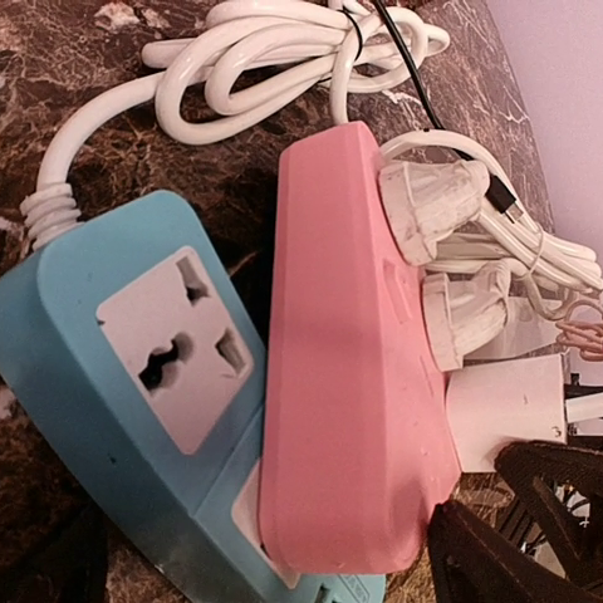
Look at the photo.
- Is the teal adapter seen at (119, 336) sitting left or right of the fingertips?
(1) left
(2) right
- (1) left
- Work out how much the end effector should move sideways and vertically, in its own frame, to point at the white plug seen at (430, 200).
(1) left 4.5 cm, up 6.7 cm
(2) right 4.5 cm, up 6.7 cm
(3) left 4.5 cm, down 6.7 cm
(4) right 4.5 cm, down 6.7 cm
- (2) right 4.5 cm, up 6.7 cm
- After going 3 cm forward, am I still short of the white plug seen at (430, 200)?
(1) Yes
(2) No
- (1) Yes
